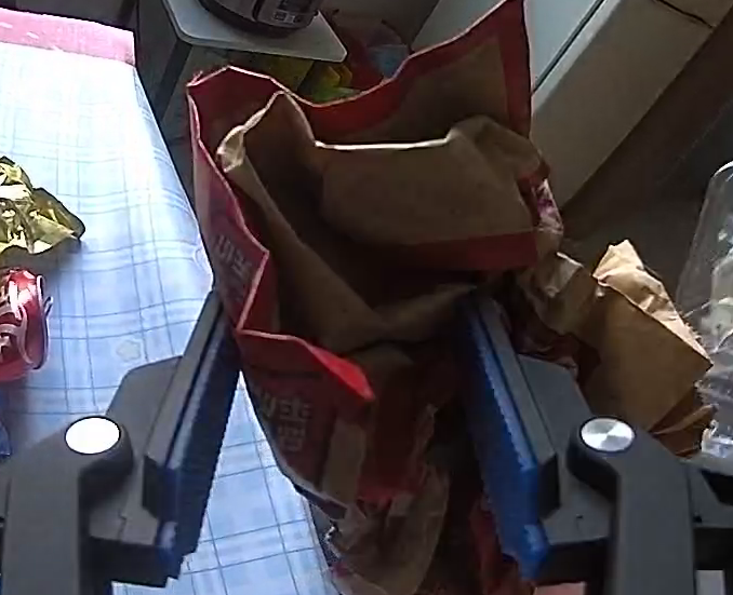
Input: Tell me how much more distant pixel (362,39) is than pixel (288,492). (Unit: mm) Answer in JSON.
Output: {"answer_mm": 1377}
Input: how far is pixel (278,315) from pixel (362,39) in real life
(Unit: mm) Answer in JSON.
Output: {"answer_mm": 1774}
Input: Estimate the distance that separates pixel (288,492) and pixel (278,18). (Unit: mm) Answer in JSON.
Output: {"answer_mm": 1064}
